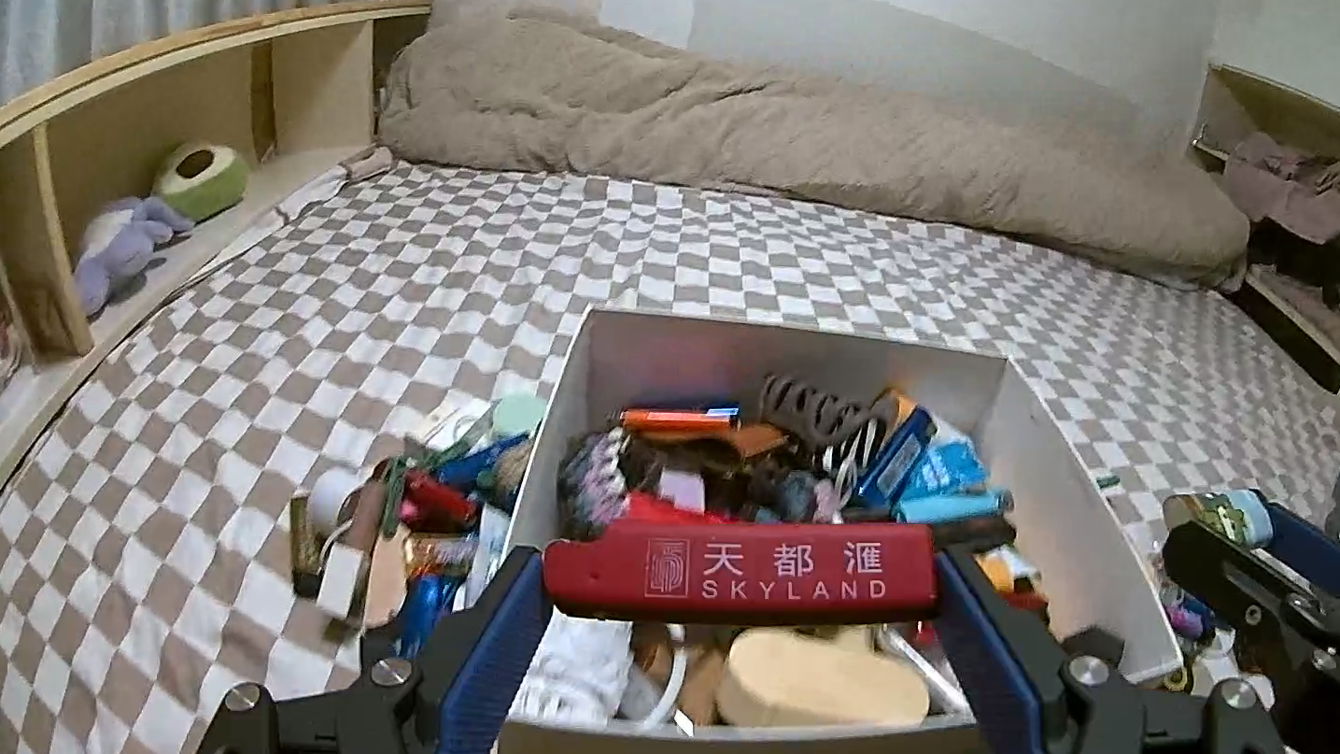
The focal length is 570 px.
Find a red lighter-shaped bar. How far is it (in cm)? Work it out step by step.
Position in the image: (740, 570)
Opposite edges: (738, 626), (742, 522)
Size in pixels = sqrt((742 - 738)**2 + (626 - 522)**2) = 104 px
Physical size ~ 2.0 cm
Depth = focal length * physical size / size in pixels = 570 * 2.0 / 104 = 11.0 cm
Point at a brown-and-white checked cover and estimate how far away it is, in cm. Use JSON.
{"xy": [273, 360], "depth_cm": 39.8}
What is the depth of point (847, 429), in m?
0.337
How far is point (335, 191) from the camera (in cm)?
67.5
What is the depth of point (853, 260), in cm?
77.3
